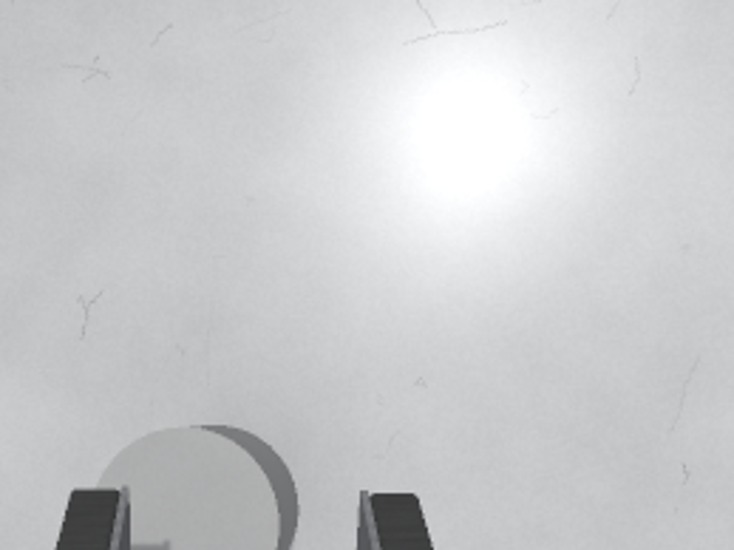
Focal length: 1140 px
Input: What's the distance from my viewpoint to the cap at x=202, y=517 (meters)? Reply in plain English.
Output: The depth is 0.171 m.
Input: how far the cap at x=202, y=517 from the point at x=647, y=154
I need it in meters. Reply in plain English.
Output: It's about 0.098 m.
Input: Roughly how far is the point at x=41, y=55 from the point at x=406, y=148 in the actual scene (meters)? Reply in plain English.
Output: Looks like 0.071 m.
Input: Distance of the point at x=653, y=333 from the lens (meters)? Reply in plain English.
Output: Roughly 0.201 m.
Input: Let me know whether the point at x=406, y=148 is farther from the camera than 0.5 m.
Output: No.
